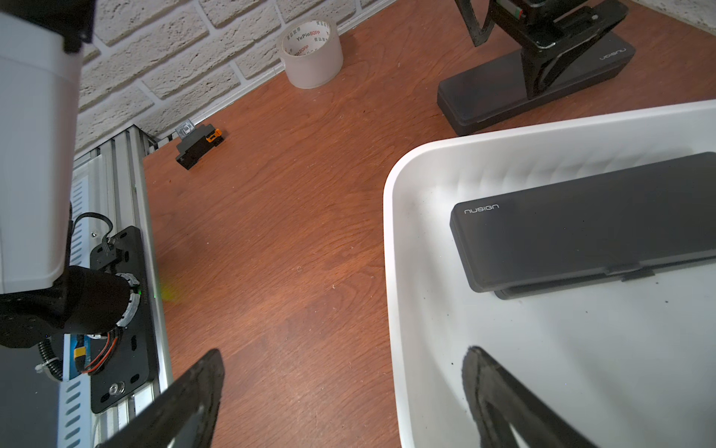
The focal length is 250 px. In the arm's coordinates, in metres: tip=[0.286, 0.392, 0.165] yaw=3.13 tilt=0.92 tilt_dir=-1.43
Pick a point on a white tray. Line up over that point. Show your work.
White tray: at (610, 352)
Where the gripper would land: (377, 354)
Offset right in the picture ≈ 0.180 m
Offset up in the picture ≈ 0.005 m
Picture right, in the arm's axes = (cos(yaw), sin(yaw)) = (cos(3.13), sin(3.13)) = (-1.000, 0.012)
Picture up, in the arm's axes = (-sin(yaw), cos(yaw)) = (-0.012, -1.000)
Move = offset right * picture right + offset up * picture up = 0.180 * (-1.000, 0.012) + 0.005 * (-0.012, -1.000) = (-0.180, -0.003) m
Goal = tip + move = (0.286, 0.392) + (-0.180, -0.003) = (0.106, 0.389) m
Length of the move = sqrt((-0.180)^2 + (-0.003)^2) = 0.180 m
Lined up before moving (within 0.02 m)? 0.180 >= 0.02, so no
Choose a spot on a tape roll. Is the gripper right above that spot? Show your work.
Tape roll: at (322, 67)
Where the gripper would land: (377, 354)
Offset right in the picture ≈ -0.067 m
Offset up in the picture ≈ 0.363 m
Picture right, in the arm's axes = (cos(yaw), sin(yaw)) = (cos(3.13), sin(3.13)) = (-1.000, 0.012)
Picture up, in the arm's axes = (-sin(yaw), cos(yaw)) = (-0.012, -1.000)
Move = offset right * picture right + offset up * picture up = -0.067 * (-1.000, 0.012) + 0.363 * (-0.012, -1.000) = (0.063, -0.364) m
Goal = tip + move = (0.286, 0.392) + (0.063, -0.364) = (0.349, 0.028) m
Length of the move = sqrt(0.063^2 + (-0.364)^2) = 0.369 m
Lined up (within 0.02 m)? 0.369 >= 0.02, so no
